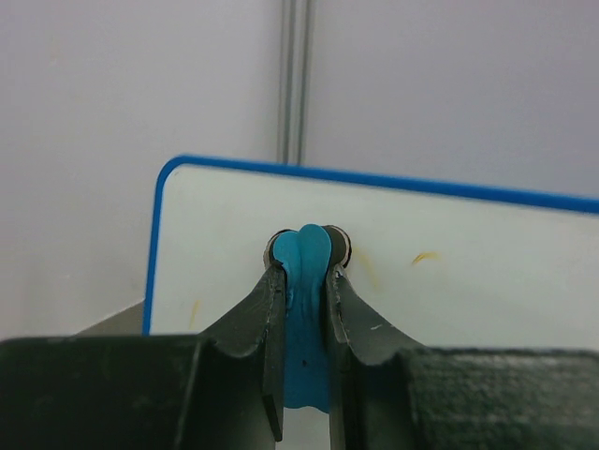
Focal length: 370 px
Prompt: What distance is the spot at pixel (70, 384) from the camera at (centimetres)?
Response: It's roughly 3.2 centimetres from the lens.

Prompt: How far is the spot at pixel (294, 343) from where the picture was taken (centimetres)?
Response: Looks like 12.9 centimetres.

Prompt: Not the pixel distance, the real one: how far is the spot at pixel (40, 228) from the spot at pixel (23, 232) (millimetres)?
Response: My estimate is 13 millimetres.

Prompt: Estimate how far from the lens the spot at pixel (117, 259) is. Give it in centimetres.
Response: Somewhere near 39.4 centimetres.

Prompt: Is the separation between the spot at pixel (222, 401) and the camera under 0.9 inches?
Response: no

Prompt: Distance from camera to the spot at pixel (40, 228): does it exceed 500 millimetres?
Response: no

